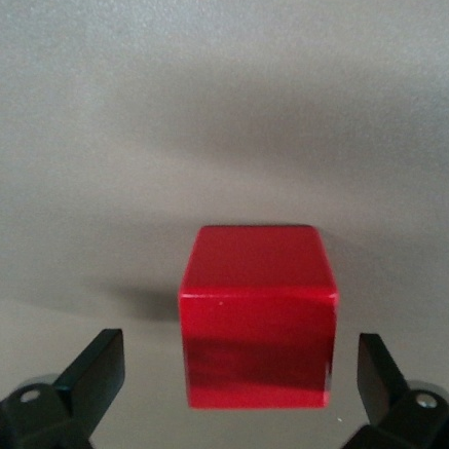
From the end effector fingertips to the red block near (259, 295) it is 6 centimeters.
